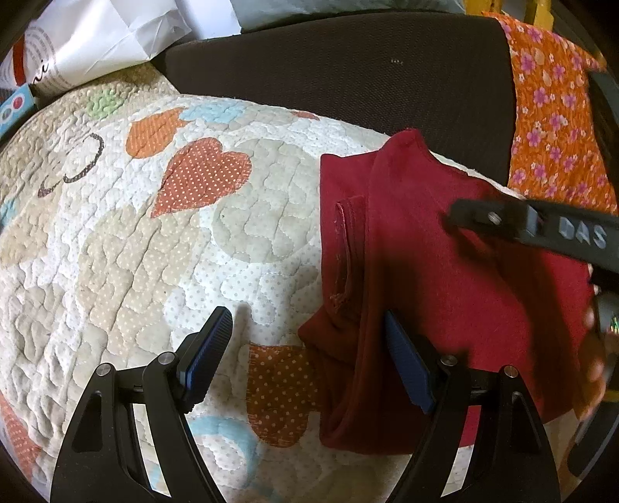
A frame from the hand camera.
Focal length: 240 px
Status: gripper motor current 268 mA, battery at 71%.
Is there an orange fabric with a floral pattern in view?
Yes, at the upper right.
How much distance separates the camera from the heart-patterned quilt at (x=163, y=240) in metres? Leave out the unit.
0.15
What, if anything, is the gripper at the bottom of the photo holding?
It isn't gripping anything; its jaws are open.
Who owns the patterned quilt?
Can't tell from the photo.
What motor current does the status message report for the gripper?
268 mA
